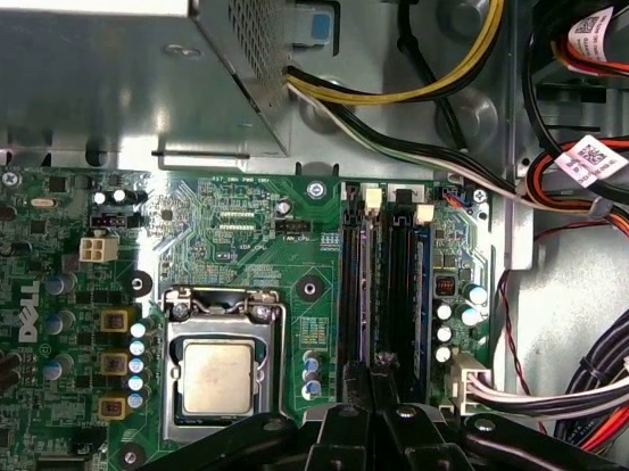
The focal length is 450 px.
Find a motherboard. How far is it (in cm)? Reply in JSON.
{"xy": [241, 221], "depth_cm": 20.1}
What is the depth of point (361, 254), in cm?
19.8
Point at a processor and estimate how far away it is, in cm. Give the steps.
Location: (218, 377)
Edges: (216, 339), (216, 415)
Span in pixels = 415 - 339 = 76 px
Real span ~ 3.3 cm
Distance from the camera = focal length * real span / span in pixels = 450 * 3.3 / 76 = 19.5 cm
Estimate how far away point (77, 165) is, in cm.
20.4
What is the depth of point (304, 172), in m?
0.211
